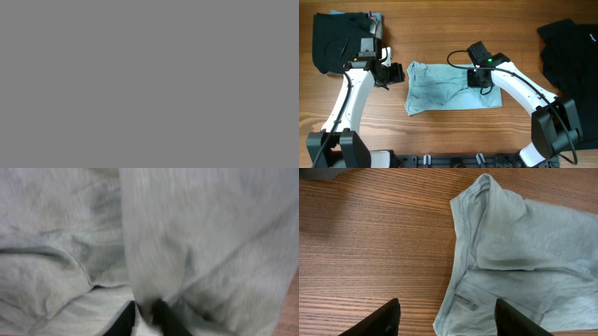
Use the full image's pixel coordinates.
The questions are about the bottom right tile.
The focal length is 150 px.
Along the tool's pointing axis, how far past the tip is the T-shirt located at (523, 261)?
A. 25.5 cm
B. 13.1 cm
B. 13.1 cm
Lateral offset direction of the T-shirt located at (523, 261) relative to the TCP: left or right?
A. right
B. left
A. right
